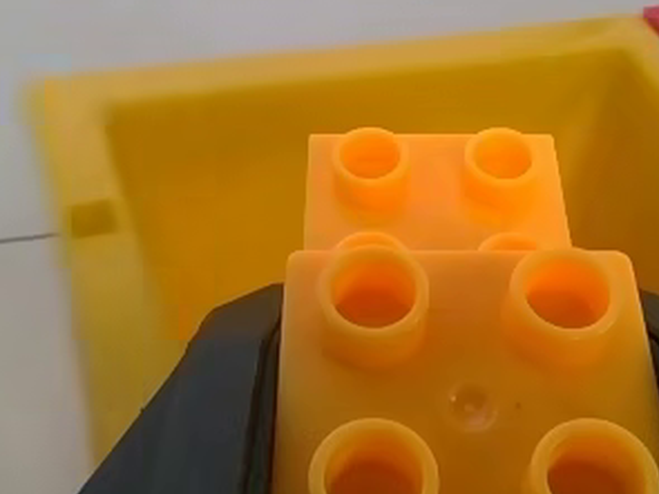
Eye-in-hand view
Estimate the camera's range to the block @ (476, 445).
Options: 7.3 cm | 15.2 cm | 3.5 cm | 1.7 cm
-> 7.3 cm
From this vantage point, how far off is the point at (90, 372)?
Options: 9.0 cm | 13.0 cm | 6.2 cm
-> 9.0 cm
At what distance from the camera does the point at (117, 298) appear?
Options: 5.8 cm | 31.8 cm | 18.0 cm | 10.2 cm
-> 10.2 cm
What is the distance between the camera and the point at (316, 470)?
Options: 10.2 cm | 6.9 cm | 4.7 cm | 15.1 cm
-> 6.9 cm
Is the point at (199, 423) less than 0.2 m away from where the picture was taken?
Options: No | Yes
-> Yes
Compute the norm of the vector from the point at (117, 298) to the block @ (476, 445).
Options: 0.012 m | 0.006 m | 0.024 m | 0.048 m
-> 0.048 m
